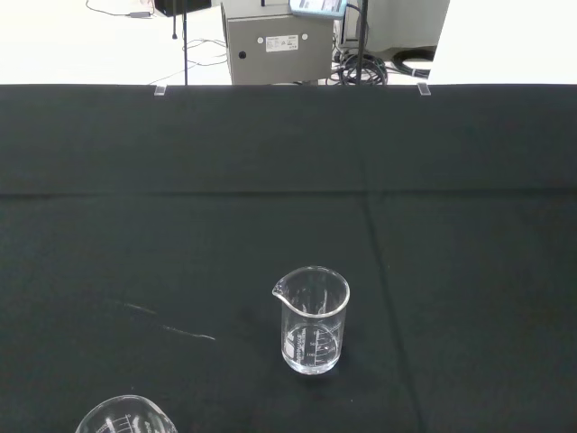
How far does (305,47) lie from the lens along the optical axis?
6.312 ft

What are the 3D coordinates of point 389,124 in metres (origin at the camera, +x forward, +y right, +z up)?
(0.957, 0.170, 0.161)

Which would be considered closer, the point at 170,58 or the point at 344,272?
the point at 344,272

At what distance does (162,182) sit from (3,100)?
0.398 m

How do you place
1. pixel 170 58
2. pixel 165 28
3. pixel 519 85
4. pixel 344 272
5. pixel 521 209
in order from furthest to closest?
1. pixel 165 28
2. pixel 170 58
3. pixel 519 85
4. pixel 521 209
5. pixel 344 272

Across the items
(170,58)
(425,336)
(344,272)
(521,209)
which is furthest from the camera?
(170,58)

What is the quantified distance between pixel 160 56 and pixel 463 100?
170.2cm

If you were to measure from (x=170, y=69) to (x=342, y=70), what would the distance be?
71.4 cm

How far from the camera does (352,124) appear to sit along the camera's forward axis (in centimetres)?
95.7

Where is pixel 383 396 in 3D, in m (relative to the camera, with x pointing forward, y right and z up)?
(0.559, 0.094, -0.181)

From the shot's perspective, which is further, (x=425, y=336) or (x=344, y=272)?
(x=344, y=272)

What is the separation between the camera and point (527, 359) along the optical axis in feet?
1.956

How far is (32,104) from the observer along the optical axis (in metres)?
0.985

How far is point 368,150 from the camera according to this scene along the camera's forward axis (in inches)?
35.25

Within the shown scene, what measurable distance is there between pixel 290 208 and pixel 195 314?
22.1 cm

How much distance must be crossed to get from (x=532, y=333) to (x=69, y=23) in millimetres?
2616

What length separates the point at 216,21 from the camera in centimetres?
268.9

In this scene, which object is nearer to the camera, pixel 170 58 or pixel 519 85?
pixel 519 85

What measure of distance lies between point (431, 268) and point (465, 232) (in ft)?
0.298

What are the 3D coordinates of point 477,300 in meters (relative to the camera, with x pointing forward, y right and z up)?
(0.658, 0.221, -0.099)

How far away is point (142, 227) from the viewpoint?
0.743 meters

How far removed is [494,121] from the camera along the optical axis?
972mm

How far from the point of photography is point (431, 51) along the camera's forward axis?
249.7 cm
